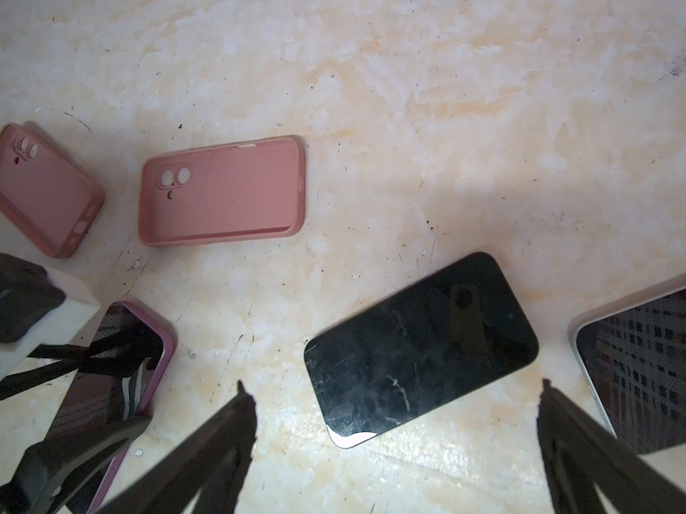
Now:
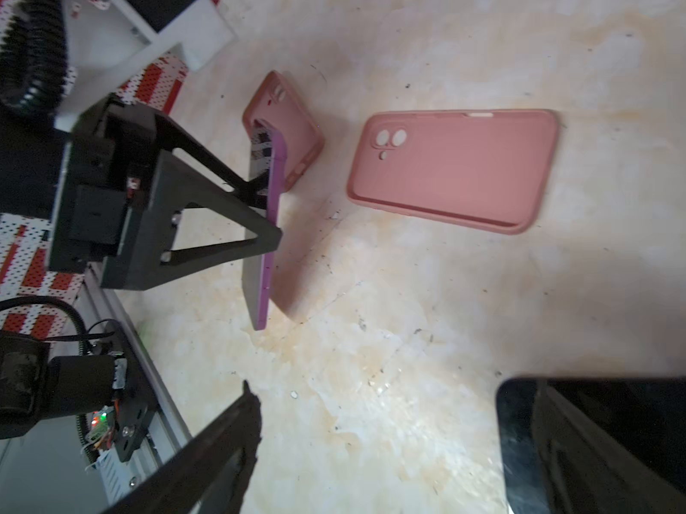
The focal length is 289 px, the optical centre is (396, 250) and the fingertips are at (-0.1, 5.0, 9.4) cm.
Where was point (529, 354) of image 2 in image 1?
[321, 317]
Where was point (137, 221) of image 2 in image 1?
out of view
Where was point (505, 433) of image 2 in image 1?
[315, 380]
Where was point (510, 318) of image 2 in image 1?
[304, 297]
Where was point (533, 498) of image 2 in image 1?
[341, 414]
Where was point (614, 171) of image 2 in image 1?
[343, 174]
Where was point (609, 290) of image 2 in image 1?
[356, 254]
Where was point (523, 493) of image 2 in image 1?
[334, 413]
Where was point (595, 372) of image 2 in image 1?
[359, 311]
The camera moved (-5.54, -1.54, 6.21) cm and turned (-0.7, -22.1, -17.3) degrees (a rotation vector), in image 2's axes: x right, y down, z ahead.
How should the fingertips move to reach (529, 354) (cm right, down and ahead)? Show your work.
Same point in image 1: (321, 317)
Lens distortion: small
Without the rotation = (321, 317) rotated by (0.7, 22.1, 17.3) degrees = (417, 303)
Parallax in x = 417 - 529 = -112 px
Pixels from centre = 417 - 396 = 21 px
Depth = (focal length × move right - pixels from centre × move ahead) / parallax = (289 × (-5.54) - 21 × 6.21) / (-112) = (-1601.06 - 130.41) / (-112) = -1731.47 / (-112) = 15.5 cm
Right of the camera ≈ 7.1 cm
Down from the camera ≈ 5.2 cm
From the fingertips = (right, down, depth) - fingertips = (7.1, 5.2, 15.5) - (-0.1, 5.0, 9.4) = (7.2, 0.2, 6.1) cm
If I closed now, would that point be between the fingertips? no
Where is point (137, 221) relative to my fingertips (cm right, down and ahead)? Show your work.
Same point in image 1: out of view, so can't triangulate
Estimated depth ≈ 13.3 cm
Right of the camera = (x - centre x) × depth / focal length = (137 - 396) × 13.3 / 289 = -11.9 cm
Down from the camera = (y - centre y) × depth / focal length = (221 - 250) × 13.3 / 289 = -1.3 cm
From the fingertips = (right, down, depth) - fingertips = (-11.9, -1.3, 13.3) - (-0.1, 5.0, 9.4) = (-11.8, -6.3, 3.9) cm
If I closed now, would that point be between the fingertips? no
